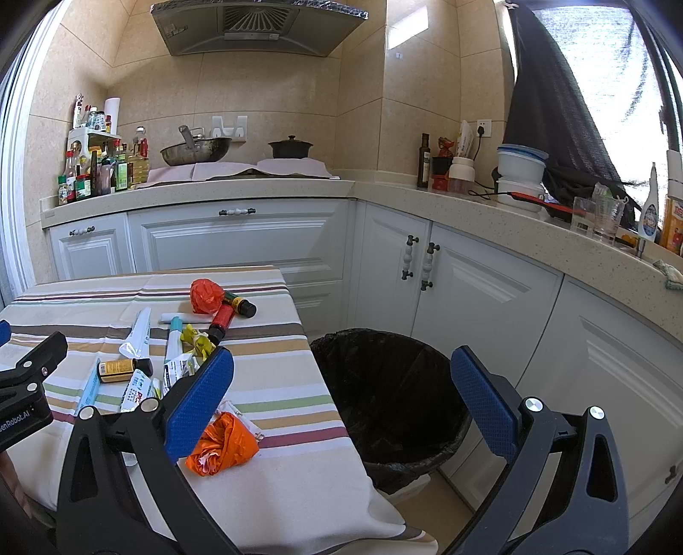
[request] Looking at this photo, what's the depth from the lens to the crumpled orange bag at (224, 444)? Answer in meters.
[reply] 0.150 m
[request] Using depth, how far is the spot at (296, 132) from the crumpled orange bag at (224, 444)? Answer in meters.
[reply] 1.420 m
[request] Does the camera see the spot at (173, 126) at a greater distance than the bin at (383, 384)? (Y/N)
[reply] Y
